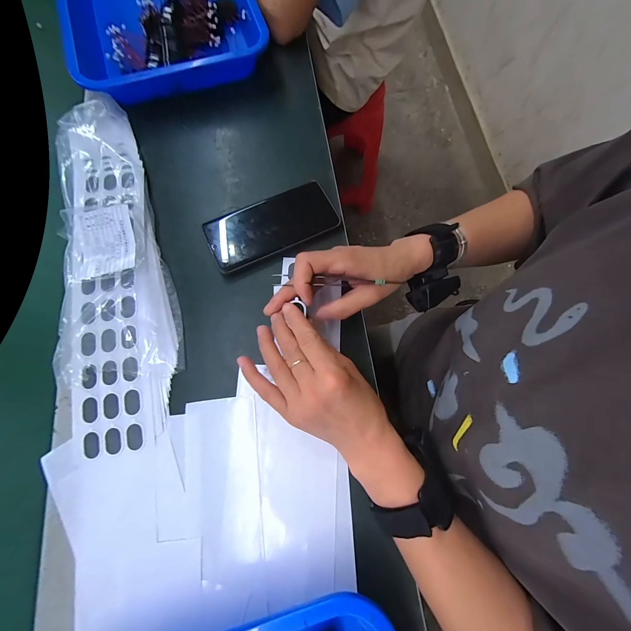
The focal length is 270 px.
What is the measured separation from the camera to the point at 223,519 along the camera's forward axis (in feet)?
0.853

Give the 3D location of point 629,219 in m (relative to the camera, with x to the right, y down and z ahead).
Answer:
(0.223, -0.068, 0.191)

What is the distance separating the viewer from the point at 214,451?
0.276 meters

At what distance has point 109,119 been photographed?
352mm

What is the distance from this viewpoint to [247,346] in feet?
1.018

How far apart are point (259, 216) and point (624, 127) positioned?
1211mm

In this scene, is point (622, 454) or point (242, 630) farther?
point (242, 630)

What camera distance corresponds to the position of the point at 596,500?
155 millimetres

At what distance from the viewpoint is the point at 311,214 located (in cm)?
34.2

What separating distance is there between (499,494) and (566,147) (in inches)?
49.54

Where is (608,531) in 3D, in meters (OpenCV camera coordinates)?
(0.162, 0.120, 0.149)

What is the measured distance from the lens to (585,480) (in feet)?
0.526

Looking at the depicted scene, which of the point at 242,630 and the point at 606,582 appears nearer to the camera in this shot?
the point at 606,582

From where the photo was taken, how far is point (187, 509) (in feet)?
0.856

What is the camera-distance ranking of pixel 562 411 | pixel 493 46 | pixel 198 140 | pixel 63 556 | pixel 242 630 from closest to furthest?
pixel 562 411 → pixel 242 630 → pixel 63 556 → pixel 198 140 → pixel 493 46

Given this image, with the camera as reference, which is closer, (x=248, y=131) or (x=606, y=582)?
(x=606, y=582)

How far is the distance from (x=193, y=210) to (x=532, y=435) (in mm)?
417

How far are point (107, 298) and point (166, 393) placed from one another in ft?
0.412

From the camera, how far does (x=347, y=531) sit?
10.10 inches

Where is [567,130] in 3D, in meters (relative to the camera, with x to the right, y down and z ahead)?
(0.855, -0.627, 0.914)

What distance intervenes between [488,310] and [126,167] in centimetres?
46.2

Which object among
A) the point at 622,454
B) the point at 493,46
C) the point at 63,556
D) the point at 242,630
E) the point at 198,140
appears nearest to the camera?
the point at 622,454

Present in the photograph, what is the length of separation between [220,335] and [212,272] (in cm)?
7.7
